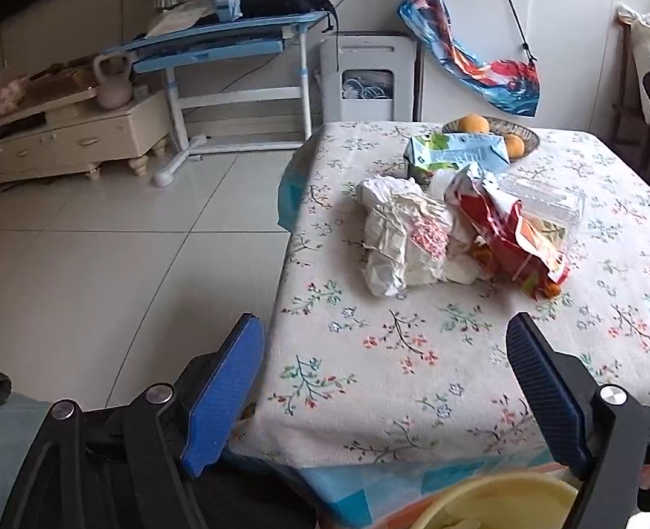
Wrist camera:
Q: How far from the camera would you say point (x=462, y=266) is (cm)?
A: 31 cm
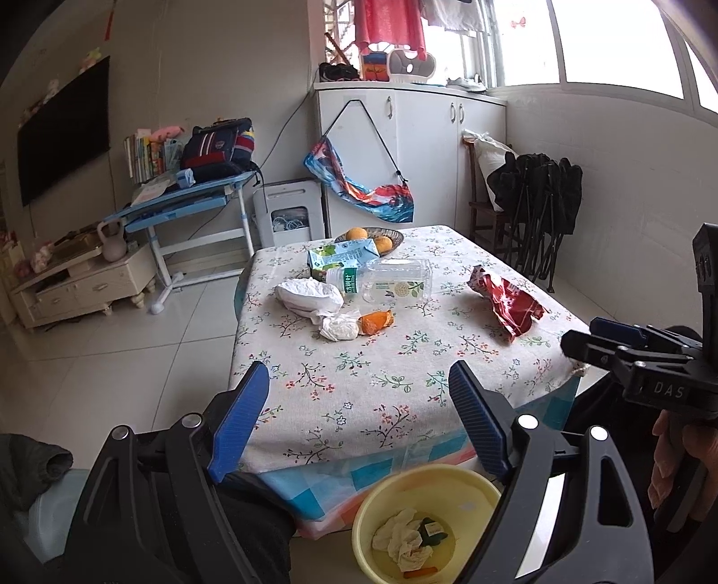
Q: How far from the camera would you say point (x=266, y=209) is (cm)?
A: 135 cm
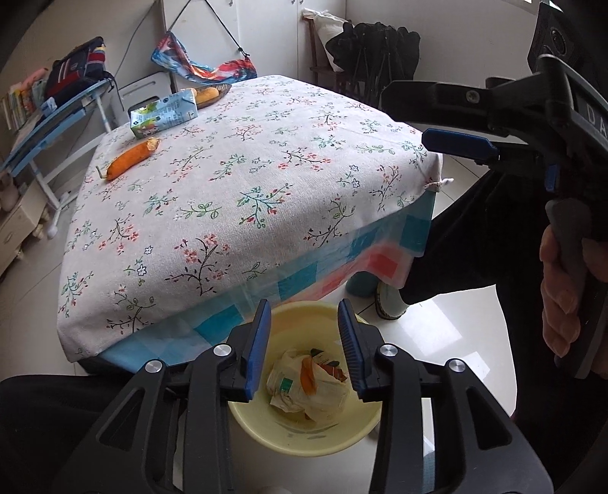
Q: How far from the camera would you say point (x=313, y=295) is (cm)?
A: 36 cm
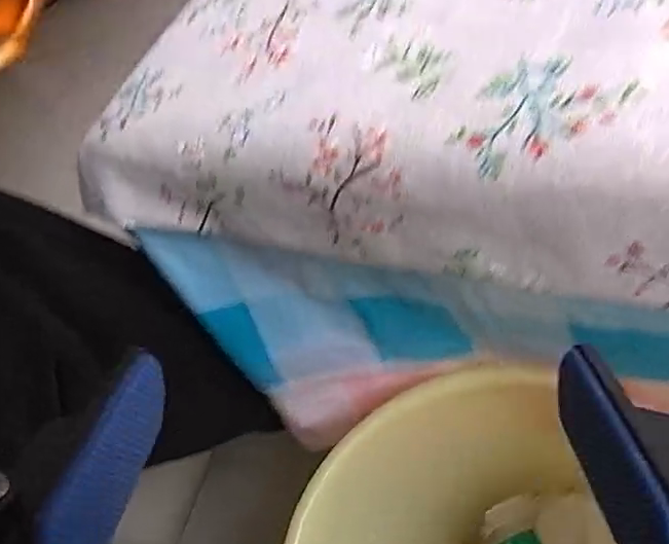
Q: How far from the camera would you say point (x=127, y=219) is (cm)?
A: 28 cm
